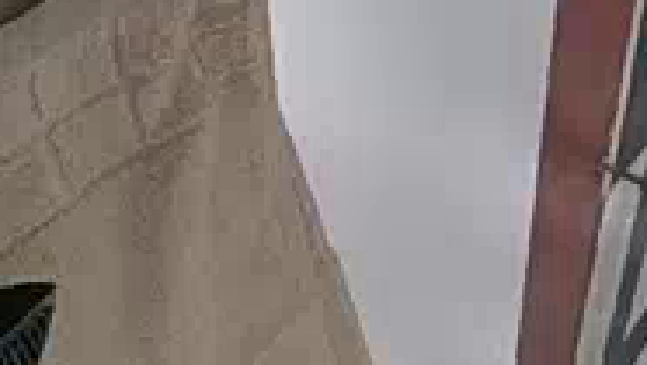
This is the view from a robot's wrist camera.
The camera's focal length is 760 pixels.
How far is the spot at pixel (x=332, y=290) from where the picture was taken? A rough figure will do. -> About 42 centimeters.
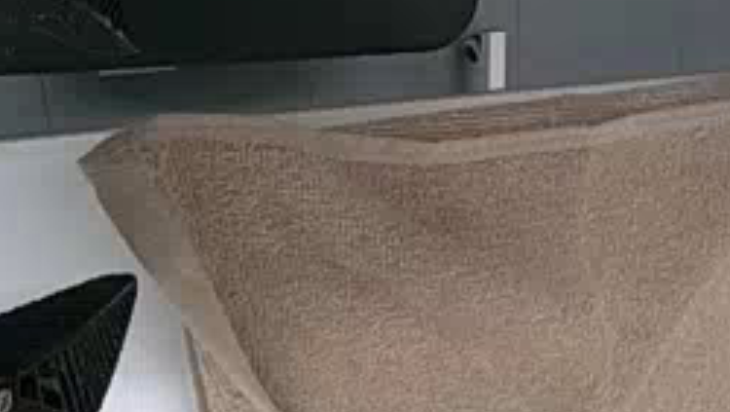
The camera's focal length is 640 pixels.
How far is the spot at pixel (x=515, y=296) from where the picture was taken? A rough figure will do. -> About 29 centimeters.
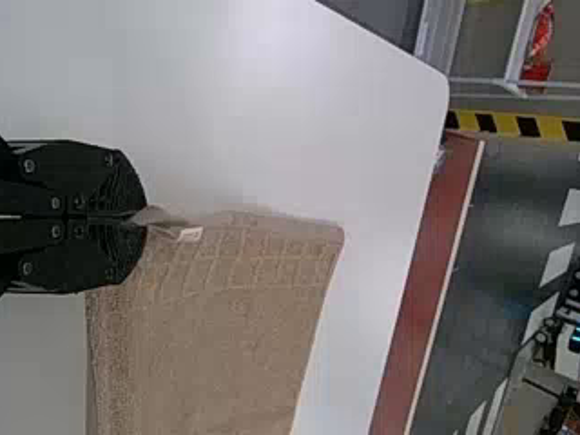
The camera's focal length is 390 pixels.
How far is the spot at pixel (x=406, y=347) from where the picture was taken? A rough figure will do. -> About 285 centimeters.
